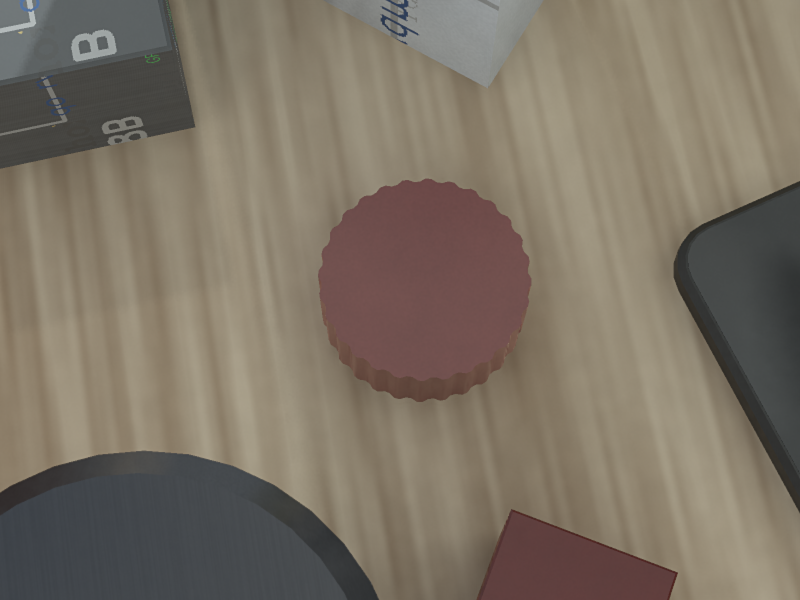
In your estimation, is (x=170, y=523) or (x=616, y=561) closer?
(x=170, y=523)

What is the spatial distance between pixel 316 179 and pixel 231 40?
0.041 metres

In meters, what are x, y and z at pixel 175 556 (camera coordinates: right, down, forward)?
(-0.030, 0.035, 0.203)

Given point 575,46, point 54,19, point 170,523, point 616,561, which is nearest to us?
point 170,523

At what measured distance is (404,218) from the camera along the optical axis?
0.316 metres

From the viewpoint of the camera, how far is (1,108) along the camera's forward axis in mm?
312

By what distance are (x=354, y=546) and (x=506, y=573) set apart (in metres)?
0.045

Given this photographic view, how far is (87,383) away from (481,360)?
0.086 meters

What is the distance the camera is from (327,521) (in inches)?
12.38

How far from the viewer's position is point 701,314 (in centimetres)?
32.2

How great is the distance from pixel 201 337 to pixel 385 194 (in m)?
0.051

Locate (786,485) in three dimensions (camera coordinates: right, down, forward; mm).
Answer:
(81, 39, 315)

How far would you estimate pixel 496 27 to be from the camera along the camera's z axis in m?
0.317

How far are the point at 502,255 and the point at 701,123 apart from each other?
0.210 ft

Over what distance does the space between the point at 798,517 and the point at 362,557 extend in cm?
9.2

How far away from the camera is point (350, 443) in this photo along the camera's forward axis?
0.320 m

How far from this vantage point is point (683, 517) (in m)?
0.315

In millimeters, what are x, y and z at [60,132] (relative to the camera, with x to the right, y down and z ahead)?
(-75, -37, 328)

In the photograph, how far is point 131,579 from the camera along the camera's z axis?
20.2cm

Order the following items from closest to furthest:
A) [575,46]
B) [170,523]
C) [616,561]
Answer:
[170,523] < [616,561] < [575,46]

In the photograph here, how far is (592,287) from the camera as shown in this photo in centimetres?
33.1

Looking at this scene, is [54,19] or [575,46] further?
[575,46]

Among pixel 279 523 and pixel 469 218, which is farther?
pixel 469 218
